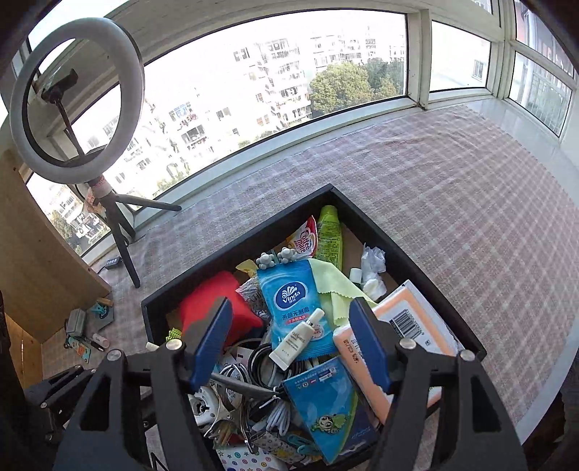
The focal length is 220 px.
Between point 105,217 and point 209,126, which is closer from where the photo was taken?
point 105,217

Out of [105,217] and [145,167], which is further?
[145,167]

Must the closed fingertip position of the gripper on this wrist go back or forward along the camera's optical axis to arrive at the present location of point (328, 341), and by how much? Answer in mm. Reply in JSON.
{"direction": "forward", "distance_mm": 77}

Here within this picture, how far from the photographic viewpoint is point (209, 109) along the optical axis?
0.376 m

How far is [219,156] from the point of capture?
1.527 ft

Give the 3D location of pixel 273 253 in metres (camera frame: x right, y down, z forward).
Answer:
(-0.024, 0.018, 0.320)

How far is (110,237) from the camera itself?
438 mm

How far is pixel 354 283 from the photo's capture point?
10.29 inches

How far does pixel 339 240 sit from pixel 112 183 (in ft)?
1.604

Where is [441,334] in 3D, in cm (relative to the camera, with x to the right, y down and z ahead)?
(13.5, 8.3, 15.2)

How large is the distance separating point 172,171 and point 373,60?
0.569 metres

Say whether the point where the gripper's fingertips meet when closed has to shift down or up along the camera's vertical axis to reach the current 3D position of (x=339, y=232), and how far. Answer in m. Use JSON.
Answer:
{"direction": "up", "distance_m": 0.048}

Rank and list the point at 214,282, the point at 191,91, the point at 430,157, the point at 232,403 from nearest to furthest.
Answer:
the point at 232,403 → the point at 214,282 → the point at 191,91 → the point at 430,157

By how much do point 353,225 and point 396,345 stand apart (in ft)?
0.826

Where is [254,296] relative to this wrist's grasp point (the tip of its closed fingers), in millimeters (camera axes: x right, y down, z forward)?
(-44, 29, 126)

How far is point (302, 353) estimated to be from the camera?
0.199 metres

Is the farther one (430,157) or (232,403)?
(430,157)

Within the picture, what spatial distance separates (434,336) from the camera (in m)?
0.152

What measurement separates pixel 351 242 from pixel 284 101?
34.9cm

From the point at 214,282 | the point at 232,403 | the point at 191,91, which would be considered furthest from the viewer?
the point at 191,91

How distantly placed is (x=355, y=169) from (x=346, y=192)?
66 mm

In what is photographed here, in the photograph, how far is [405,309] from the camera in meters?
0.172

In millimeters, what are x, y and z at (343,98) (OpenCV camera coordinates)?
(135, -361, 470)

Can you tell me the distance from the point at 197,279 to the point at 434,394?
1.038ft

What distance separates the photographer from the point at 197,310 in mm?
253

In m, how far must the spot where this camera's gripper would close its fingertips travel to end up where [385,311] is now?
0.098

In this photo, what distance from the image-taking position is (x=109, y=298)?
1.173 feet
